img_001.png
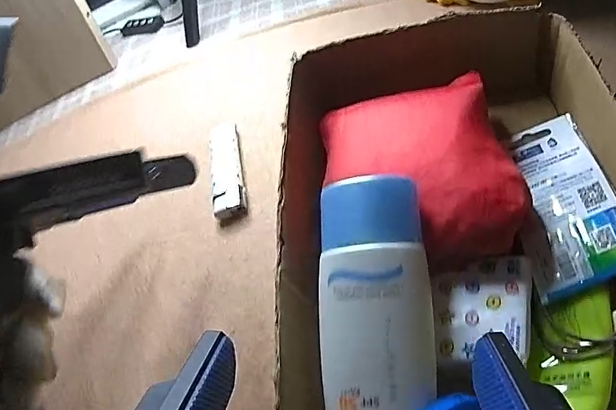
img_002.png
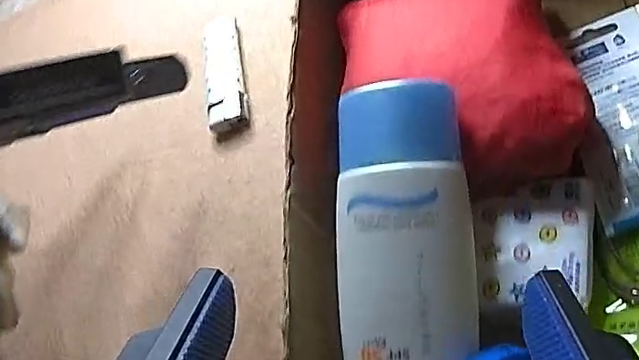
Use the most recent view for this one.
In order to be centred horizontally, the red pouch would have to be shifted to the left.
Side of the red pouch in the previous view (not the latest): right.
